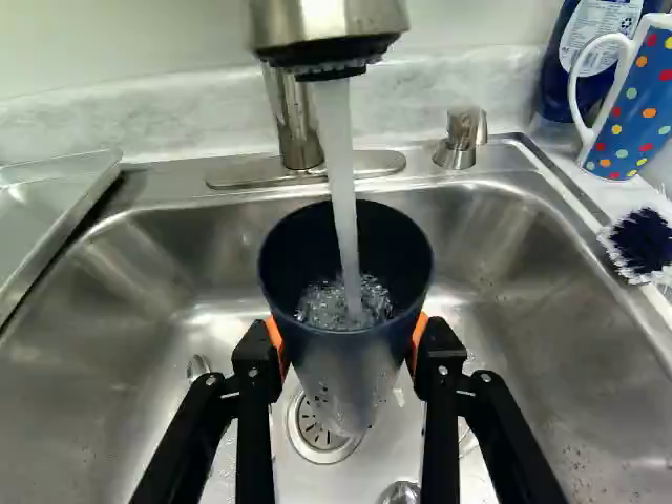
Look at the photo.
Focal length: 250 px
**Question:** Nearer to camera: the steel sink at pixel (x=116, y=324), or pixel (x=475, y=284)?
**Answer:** The steel sink at pixel (x=116, y=324), I think.

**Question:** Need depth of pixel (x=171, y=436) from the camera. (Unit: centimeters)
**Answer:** About 9.5 cm from the camera.

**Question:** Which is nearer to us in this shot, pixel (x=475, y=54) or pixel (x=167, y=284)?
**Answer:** Pixel (x=475, y=54) sits closer.

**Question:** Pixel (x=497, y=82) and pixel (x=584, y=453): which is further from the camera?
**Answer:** Pixel (x=497, y=82) is farther.

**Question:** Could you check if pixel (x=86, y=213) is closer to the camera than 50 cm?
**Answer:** yes

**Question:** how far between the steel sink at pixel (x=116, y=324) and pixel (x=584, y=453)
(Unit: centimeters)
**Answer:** Approximately 52.4 cm.

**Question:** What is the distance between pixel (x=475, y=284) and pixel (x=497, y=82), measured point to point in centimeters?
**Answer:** 28.0 cm or so.

